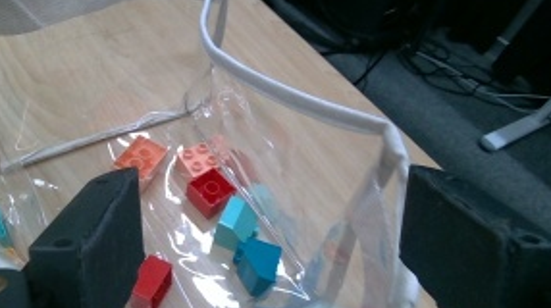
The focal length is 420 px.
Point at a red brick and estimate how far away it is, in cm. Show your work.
Position in the image: (210, 191)
Endpoints: (195, 176), (224, 204)
Apparent size = sqrt((224 - 195)**2 + (204 - 176)**2) = 40 px
True size ~ 3.6 cm
Depth = focal length * true size / apparent size = 420 * 3.6 / 40 = 37.8 cm
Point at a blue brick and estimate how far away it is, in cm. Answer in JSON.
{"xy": [259, 266], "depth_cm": 31.9}
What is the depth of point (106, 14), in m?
0.531
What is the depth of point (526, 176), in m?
1.507
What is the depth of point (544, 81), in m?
1.801
